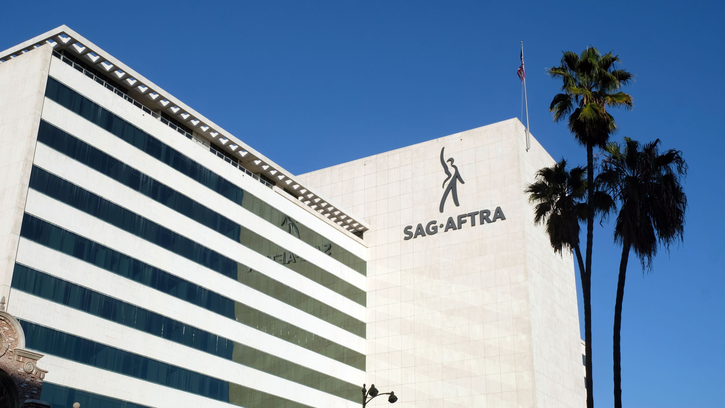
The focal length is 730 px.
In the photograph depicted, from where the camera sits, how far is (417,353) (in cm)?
6569

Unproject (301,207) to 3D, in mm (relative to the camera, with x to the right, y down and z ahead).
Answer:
(-5364, 311, 64375)

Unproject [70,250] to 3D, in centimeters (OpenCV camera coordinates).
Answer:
(-1707, 269, 4288)

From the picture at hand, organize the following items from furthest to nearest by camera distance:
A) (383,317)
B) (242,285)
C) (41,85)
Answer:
1. (383,317)
2. (242,285)
3. (41,85)

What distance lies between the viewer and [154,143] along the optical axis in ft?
165

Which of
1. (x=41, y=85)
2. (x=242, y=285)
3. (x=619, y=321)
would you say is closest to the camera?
(x=619, y=321)

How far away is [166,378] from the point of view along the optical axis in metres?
47.2

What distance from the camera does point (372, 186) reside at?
7500 cm

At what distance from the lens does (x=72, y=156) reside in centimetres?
4431

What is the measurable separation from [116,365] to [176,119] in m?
18.9

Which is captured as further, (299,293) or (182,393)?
(299,293)

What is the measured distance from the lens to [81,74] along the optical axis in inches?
1809

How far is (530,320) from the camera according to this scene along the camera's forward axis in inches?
2408

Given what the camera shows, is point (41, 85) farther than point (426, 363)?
No

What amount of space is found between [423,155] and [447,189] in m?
4.87

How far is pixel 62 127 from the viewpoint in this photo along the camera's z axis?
144ft

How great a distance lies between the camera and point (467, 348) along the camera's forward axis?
6322cm

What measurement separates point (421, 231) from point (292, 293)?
1545cm

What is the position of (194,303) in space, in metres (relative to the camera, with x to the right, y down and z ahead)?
(-11.65, 6.90, 50.75)

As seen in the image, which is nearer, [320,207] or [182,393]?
[182,393]

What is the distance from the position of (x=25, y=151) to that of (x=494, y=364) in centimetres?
3974

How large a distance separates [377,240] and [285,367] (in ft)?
62.1

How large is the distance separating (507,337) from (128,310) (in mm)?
31661
